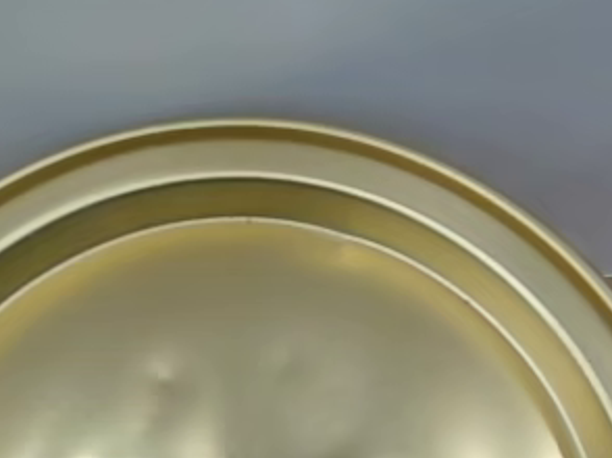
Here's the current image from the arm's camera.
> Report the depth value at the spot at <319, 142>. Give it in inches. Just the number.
6.9
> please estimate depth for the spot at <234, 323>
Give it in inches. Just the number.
6.7
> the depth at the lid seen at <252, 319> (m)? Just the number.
0.170
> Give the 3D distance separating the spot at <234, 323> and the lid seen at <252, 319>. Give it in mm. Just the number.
4
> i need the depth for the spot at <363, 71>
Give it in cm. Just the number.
16.7
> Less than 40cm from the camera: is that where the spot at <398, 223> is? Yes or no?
yes
